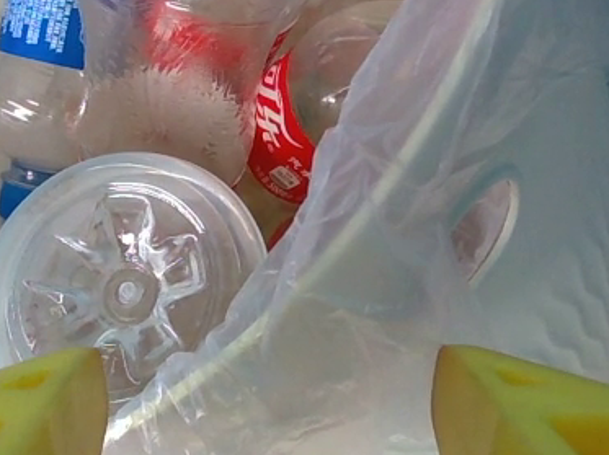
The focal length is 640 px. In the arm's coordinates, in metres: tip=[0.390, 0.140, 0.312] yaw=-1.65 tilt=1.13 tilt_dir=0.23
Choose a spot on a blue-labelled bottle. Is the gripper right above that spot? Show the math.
Blue-labelled bottle: pixel (44, 54)
Going straight down, the gripper lands at: (372, 416)
Offset right in the picture ~ -0.124 m
Offset up in the picture ~ 0.146 m
Picture right, in the arm's axes = (cos(yaw), sin(yaw)) = (cos(-1.65), sin(-1.65)) = (-0.079, -0.997)
Picture up, in the arm's axes = (-sin(yaw), cos(yaw)) = (0.997, -0.079)
Move = offset right * picture right + offset up * picture up = -0.124 * (-0.079, -0.997) + 0.146 * (0.997, -0.079) = (0.155, 0.112) m
Goal = tip + move = (0.390, 0.140) + (0.155, 0.112) = (0.545, 0.252) m
Distance to move = sqrt(0.155**2 + 0.112**2) = 0.191 m
Lined up (within 0.02 m)? 0.191 >= 0.02, so no
